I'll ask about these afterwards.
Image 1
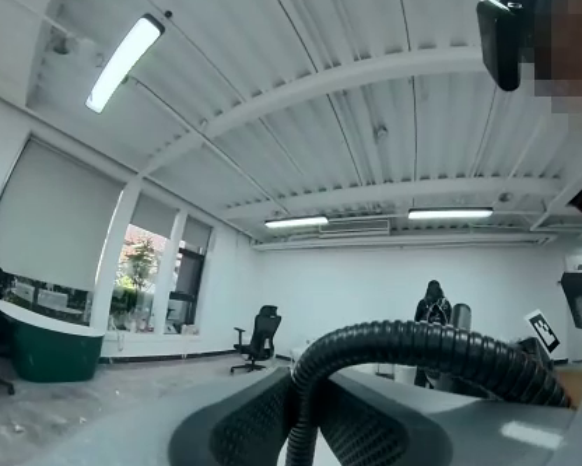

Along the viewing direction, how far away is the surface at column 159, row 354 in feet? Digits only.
8.8
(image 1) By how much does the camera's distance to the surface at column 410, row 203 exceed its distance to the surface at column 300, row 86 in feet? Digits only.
5.0
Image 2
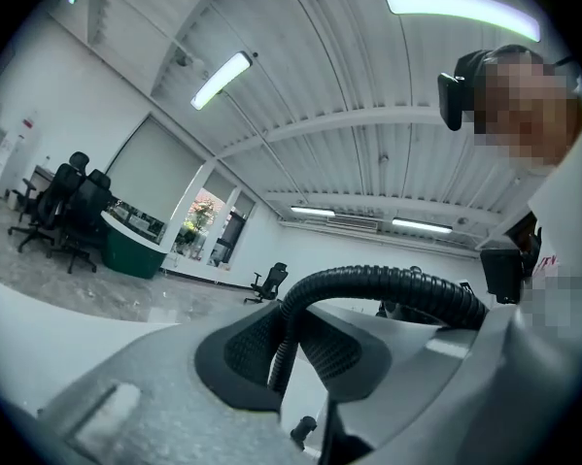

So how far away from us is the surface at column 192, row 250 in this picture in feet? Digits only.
9.5
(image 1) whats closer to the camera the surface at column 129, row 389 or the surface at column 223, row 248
surface at column 129, row 389
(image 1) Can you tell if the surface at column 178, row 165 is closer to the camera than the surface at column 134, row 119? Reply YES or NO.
NO
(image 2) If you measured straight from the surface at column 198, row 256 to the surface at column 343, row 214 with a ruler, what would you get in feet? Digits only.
11.8
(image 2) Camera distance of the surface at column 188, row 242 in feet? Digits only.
9.3
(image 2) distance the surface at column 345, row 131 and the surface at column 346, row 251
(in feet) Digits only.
10.0
